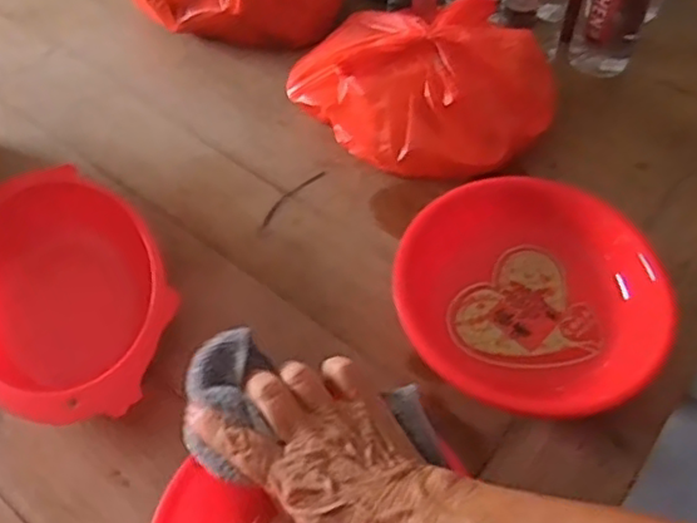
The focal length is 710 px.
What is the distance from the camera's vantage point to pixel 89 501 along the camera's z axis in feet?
1.52

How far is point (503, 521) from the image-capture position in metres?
0.37

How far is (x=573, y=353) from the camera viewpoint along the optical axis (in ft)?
1.66

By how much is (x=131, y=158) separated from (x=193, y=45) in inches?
6.23

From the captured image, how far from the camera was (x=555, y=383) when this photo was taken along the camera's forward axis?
48.9 cm

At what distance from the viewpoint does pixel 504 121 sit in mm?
589

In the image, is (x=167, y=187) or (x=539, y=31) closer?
(x=167, y=187)

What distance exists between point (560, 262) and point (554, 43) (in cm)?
25.7

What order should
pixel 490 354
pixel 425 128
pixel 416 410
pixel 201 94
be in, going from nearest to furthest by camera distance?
pixel 416 410 → pixel 490 354 → pixel 425 128 → pixel 201 94

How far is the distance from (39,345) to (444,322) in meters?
0.28

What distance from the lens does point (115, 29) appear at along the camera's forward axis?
28.51 inches

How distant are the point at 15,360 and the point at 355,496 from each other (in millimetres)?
258

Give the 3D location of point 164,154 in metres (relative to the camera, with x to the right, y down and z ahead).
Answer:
(-0.163, -0.095, 0.625)

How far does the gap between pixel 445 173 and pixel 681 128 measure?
0.27m

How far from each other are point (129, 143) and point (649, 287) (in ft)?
1.47

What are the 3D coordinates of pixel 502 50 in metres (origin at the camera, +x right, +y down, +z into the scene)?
(0.126, -0.173, 0.566)

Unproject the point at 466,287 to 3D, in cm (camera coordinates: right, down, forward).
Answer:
(9.0, 1.9, 53.8)

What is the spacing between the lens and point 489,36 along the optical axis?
0.57m

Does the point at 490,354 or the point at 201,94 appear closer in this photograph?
the point at 490,354

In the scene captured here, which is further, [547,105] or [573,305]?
[547,105]

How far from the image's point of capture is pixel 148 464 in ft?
1.56

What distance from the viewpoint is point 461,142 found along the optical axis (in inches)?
23.01

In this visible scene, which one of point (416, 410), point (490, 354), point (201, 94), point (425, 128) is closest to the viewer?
point (416, 410)
